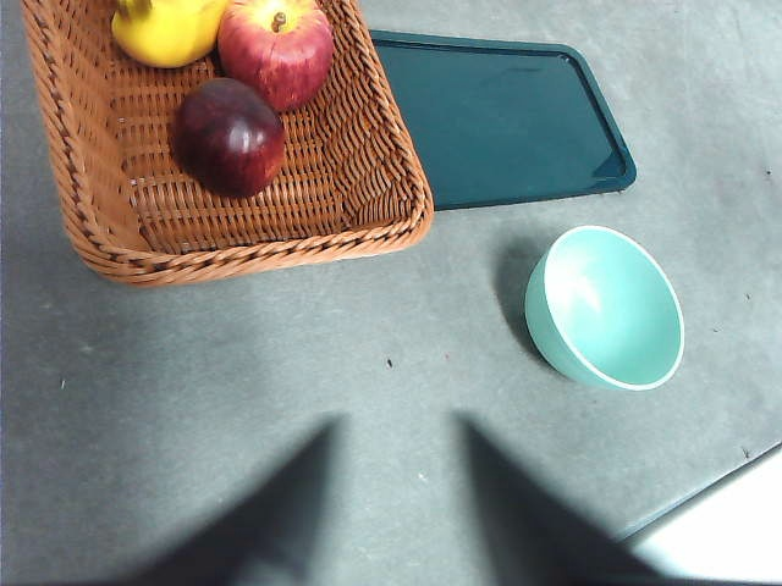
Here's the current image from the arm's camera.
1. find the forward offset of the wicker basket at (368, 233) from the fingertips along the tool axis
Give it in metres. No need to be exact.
It's 0.20 metres.
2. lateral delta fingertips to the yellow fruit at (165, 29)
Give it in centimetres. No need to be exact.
My estimate is 13 centimetres left.
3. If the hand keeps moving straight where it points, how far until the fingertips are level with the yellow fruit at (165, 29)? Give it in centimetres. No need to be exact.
23 centimetres or so.
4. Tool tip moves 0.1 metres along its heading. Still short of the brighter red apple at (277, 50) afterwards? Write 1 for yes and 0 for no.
1
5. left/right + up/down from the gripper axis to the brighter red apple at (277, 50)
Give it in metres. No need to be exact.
The gripper should go 0.07 metres left and 0.09 metres up.
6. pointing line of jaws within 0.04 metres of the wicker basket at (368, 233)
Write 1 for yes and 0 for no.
1
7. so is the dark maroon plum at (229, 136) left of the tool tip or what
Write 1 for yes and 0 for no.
1
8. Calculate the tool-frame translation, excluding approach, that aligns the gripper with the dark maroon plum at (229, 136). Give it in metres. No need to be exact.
To line the gripper up with the dark maroon plum at (229, 136) in its own frame, it should move 0.09 metres left and 0.05 metres up.
